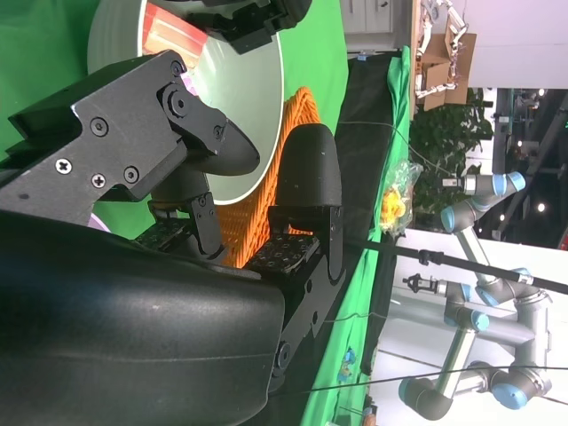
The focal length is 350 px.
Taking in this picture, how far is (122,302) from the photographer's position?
0.066 meters

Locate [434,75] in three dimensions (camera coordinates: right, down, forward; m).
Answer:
(0.857, -0.800, 2.008)

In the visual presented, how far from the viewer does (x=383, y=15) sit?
6.292 feet

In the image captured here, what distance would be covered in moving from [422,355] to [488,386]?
322 millimetres

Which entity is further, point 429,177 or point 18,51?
point 429,177

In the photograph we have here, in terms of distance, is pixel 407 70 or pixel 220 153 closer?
pixel 220 153

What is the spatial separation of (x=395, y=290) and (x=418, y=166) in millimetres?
642

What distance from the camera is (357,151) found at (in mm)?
1106

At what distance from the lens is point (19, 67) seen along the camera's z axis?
0.206m

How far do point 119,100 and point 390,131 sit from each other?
43.48 inches

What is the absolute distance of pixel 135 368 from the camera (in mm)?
67

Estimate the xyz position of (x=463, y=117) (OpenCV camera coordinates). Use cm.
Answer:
(187.7, -101.3, 366.3)

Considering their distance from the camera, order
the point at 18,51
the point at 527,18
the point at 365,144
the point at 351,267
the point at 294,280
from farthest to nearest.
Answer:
the point at 527,18 > the point at 365,144 > the point at 351,267 > the point at 18,51 > the point at 294,280

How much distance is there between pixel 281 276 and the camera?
5.12 inches

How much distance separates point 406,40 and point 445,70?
302mm

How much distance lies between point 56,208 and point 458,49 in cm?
241.8

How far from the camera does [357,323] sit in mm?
991

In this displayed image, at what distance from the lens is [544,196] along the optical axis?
4.548m

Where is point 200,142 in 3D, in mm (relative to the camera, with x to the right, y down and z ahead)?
(-33, -26, 129)

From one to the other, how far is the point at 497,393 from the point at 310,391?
0.970 meters

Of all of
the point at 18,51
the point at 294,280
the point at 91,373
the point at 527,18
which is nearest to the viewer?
the point at 91,373

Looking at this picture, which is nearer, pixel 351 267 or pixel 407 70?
pixel 351 267

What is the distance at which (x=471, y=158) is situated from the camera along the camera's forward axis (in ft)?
13.206
